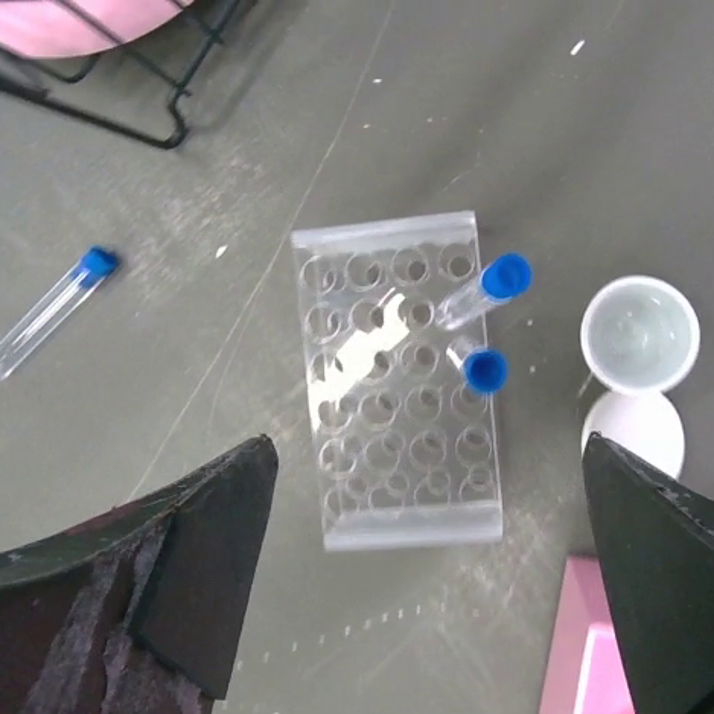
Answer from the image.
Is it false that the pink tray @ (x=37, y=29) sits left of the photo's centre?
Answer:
no
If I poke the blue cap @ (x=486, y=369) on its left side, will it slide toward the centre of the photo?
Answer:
no
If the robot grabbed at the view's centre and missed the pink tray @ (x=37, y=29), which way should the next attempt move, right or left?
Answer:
left
